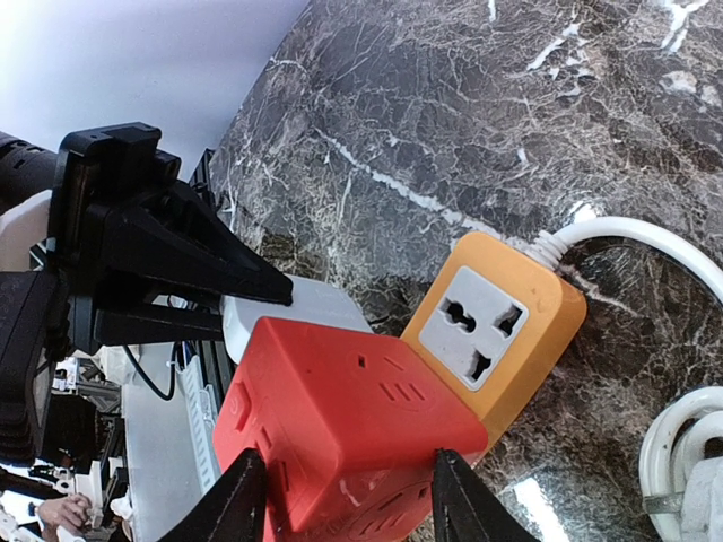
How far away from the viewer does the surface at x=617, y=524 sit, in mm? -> Depth: 92 millimeters.
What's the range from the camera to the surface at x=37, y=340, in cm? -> Looks like 7.5 centimeters.
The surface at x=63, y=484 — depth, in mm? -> Maybe 672 millimeters.
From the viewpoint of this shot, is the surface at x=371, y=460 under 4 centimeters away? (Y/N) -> N.
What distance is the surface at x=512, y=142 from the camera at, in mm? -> The camera is 167 millimeters from the surface at x=512, y=142.
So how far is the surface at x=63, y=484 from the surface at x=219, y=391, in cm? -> Close to 79.2 centimeters.
